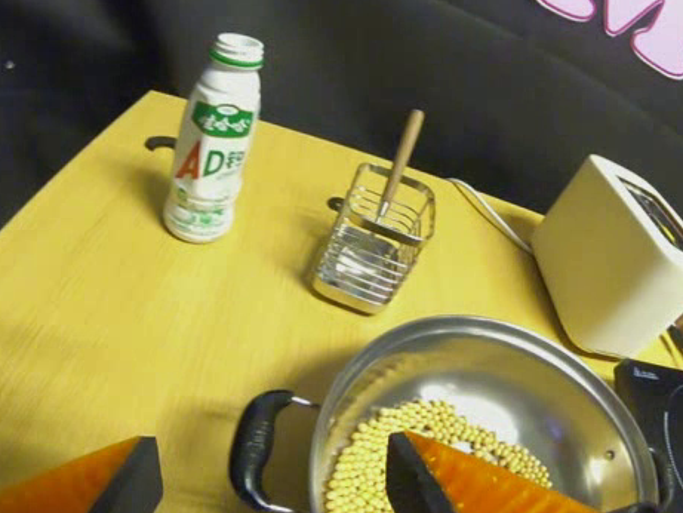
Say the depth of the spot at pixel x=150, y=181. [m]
0.457 metres
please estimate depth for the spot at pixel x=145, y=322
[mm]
325 millimetres
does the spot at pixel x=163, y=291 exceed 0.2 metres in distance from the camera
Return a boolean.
True
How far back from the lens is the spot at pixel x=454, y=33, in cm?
62.3 centimetres
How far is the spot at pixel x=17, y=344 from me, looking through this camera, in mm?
263 millimetres
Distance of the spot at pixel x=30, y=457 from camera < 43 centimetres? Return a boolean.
True
